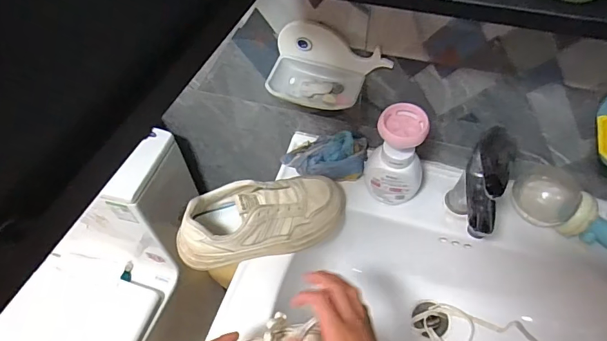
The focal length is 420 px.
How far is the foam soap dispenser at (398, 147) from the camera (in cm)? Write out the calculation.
Edge pixels: (403, 102), (389, 204)
Real span parallel to the image plane ≈ 14.8 cm
Span in the image = √((403 − 389)² + (204 − 102)²) = 103 px
Distance from the camera = focal length × real span ÷ span in the image = 420 × 14.8 ÷ 103 = 60.3 cm
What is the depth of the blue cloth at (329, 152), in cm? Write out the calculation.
Edge pixels: (281, 158), (366, 157)
Real span parallel to the image plane ≈ 13.7 cm
Span in the image = √((366 − 281)² + (158 − 157)²) = 85 px
Distance from the camera = focal length × real span ÷ span in the image = 420 × 13.7 ÷ 85 = 67.7 cm
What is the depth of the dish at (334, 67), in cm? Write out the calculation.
Edge pixels: (282, 28), (392, 68)
Real span parallel to the image plane ≈ 15.8 cm
Span in the image = √((392 − 282)² + (68 − 28)²) = 117 px
Distance from the camera = focal length × real span ÷ span in the image = 420 × 15.8 ÷ 117 = 56.7 cm
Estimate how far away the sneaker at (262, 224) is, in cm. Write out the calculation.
Edge pixels: (176, 236), (345, 199)
Real span parallel to the image plane ≈ 24.7 cm
Span in the image = √((345 − 176)² + (236 − 199)²) = 173 px
Distance from the camera = focal length × real span ÷ span in the image = 420 × 24.7 ÷ 173 = 60.0 cm
